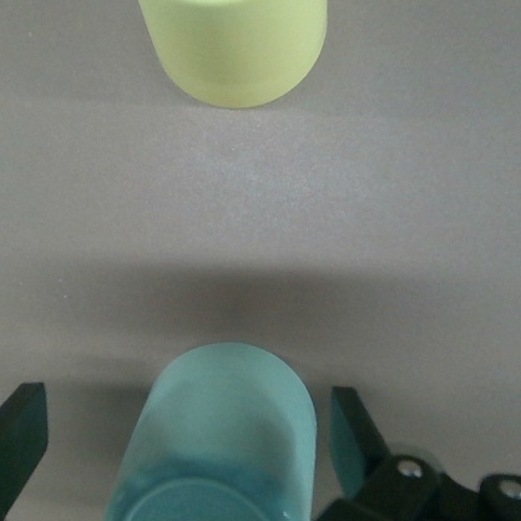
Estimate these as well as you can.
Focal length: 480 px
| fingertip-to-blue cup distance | 3cm |
